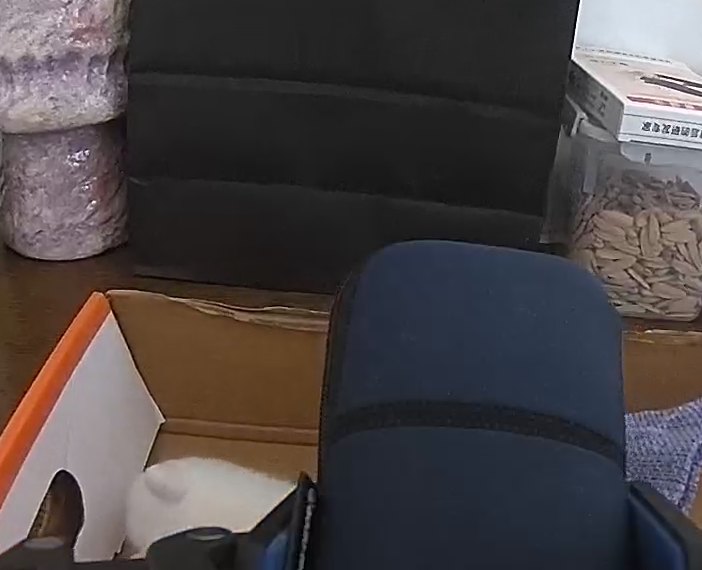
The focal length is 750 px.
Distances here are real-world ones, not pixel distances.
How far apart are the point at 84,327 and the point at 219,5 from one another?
21.1 centimetres

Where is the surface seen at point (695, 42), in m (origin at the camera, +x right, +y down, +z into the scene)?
(0.241, -0.178, 0.475)

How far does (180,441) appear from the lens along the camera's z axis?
32.4cm

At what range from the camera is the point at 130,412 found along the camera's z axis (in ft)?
1.00

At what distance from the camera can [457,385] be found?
0.445 feet

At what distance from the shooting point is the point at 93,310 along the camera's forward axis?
28.6 centimetres

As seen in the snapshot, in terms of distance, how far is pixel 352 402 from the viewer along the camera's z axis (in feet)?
0.46

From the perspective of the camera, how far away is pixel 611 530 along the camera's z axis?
117mm

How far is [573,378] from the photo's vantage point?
138mm

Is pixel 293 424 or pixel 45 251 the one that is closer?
pixel 293 424

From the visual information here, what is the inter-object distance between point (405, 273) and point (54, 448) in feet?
0.49

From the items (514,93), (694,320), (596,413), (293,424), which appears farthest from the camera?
(694,320)

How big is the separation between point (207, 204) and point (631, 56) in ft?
0.97

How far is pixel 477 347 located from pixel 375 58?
0.966ft

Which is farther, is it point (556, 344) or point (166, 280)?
point (166, 280)

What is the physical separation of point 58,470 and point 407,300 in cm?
15.2

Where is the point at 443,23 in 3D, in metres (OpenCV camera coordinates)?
(0.047, -0.142, 0.387)

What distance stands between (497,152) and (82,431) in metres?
0.27

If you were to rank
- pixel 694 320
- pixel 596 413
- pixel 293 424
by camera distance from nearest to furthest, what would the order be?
pixel 596 413
pixel 293 424
pixel 694 320

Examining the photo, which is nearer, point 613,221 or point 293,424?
point 293,424

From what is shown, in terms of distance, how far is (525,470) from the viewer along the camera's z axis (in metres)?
0.12

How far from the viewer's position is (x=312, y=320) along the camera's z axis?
30.1 cm

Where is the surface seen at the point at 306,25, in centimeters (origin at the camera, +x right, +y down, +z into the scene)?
(-2.8, -14.3, 39.8)
